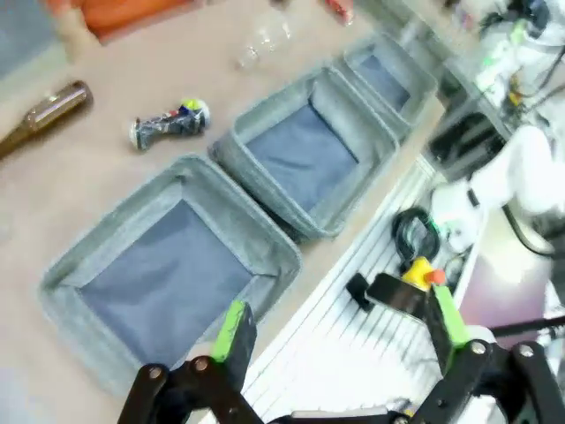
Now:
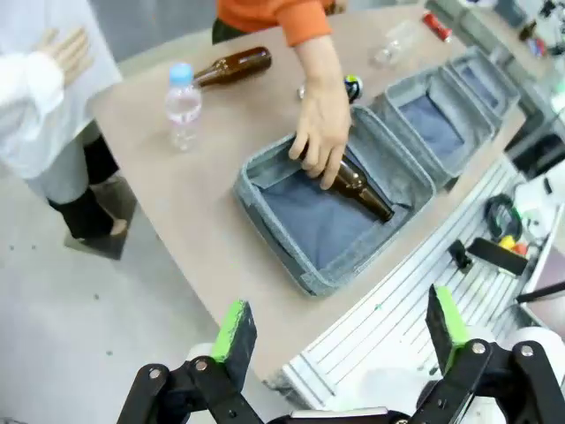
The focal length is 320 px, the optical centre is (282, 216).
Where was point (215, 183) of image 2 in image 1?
[33, 283]
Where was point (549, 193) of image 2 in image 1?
[474, 205]
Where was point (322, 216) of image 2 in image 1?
[157, 311]
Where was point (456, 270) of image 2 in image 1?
[358, 309]
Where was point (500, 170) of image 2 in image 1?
[413, 173]
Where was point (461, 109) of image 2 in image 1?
[355, 118]
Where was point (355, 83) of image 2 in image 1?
[199, 111]
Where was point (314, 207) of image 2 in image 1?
[146, 300]
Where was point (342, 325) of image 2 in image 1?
hidden
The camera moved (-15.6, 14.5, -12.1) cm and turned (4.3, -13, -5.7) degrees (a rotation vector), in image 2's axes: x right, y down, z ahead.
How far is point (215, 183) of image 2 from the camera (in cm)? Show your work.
Same point in image 1: (33, 283)
Lens distortion: too large to triangulate
Depth by eye ≈ 52.1 cm
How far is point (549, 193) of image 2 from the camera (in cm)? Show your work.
Same point in image 1: (474, 205)
Lens distortion: too large to triangulate
Depth by eye ≈ 74.3 cm
